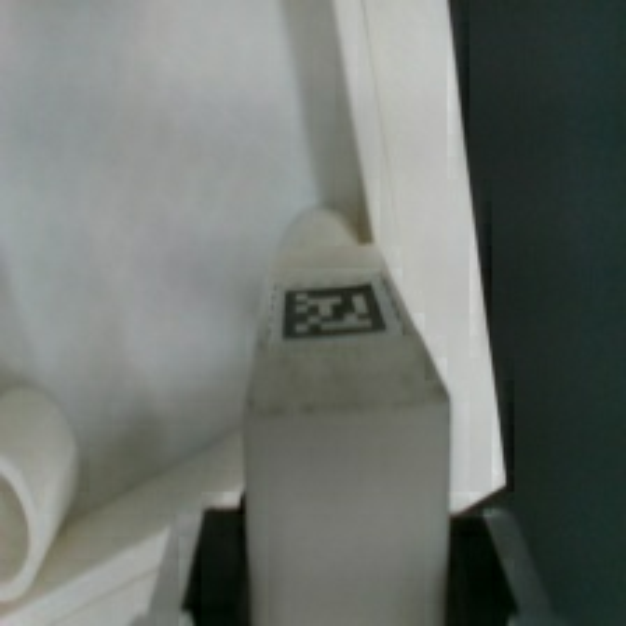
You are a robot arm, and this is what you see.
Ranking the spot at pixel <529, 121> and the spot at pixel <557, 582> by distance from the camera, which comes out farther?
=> The spot at pixel <557, 582>.
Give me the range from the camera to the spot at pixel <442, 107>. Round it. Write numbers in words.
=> Twelve centimetres.
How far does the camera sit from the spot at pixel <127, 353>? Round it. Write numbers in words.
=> Sixteen centimetres.
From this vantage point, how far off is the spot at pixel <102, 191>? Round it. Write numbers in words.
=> Fifteen centimetres.
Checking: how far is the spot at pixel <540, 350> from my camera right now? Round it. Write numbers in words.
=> Sixteen centimetres.
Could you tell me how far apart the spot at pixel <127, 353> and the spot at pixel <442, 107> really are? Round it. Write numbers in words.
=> Twelve centimetres.
